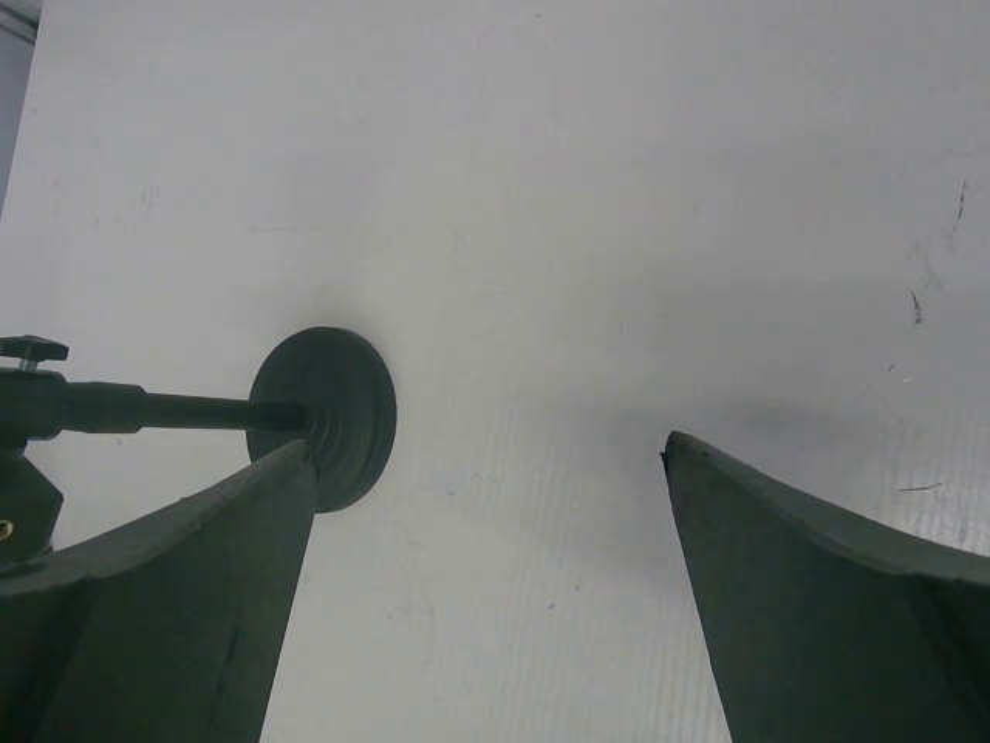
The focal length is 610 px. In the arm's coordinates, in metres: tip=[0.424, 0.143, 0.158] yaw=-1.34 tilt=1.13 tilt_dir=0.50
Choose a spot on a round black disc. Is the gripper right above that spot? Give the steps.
Round black disc: pixel (328, 370)
Spot straight below the gripper: (649, 465)
Offset right in the image ≈ -0.180 m
Offset up in the image ≈ 0.057 m
Image right, in the arm's axes = (cos(yaw), sin(yaw)) = (cos(-1.34), sin(-1.34)) = (0.229, -0.973)
Image up, in the arm's axes = (-sin(yaw), cos(yaw)) = (0.973, 0.229)
Move = offset right × image right + offset up × image up = -0.180 × (0.229, -0.973) + 0.057 × (0.973, 0.229) = (0.014, 0.188) m
Goal = tip + move = (0.424, 0.143) + (0.014, 0.188) = (0.438, 0.331) m
Length of the move = √(0.014² + 0.188²) = 0.189 m
Lined up (within 0.02 m)? 0.189 ≥ 0.02, so no
